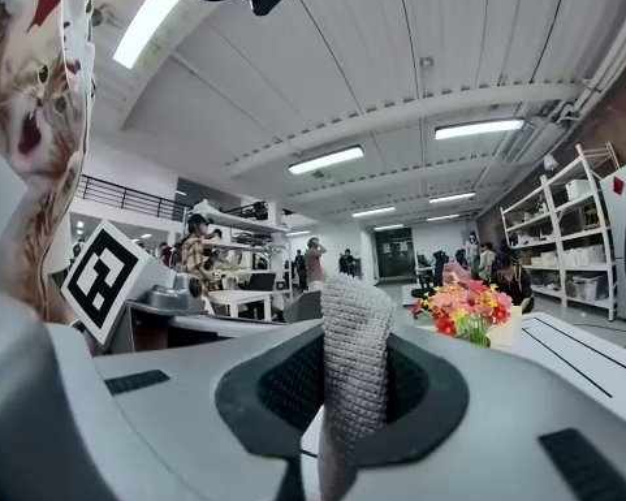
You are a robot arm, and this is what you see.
[request] Verify: pixel [440, 178] has smaller depth from the camera than the flowers at [462, 310]. Yes or no?
[reply] No
[request] Quick one: depth of pixel [401, 99]?
[reply] 5.9 ft
[request] Which object has the greater depth, pixel [306, 164] or pixel [478, 182]?
[reply] Pixel [478, 182]
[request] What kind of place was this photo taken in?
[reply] It was taken in a large indoor workspace with a white ceiling and long strip lights.
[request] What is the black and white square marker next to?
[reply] It is next to a grey device on the left side of the view.
[request] Compute the depth of pixel [227, 80] in camera coordinates.
[reply] 5.3 ft
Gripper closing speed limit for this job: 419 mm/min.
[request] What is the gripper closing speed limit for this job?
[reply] The gripper closing speed limit is 419 mm/min.
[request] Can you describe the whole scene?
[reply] A grey gripper fills the lower part of the view, with a grey textured piece standing up in the middle. Behind it are a bunch of red, pink and yellow flowers, a white table and a cat picture at the left edge. Several people and white shelves are further back in a large room.
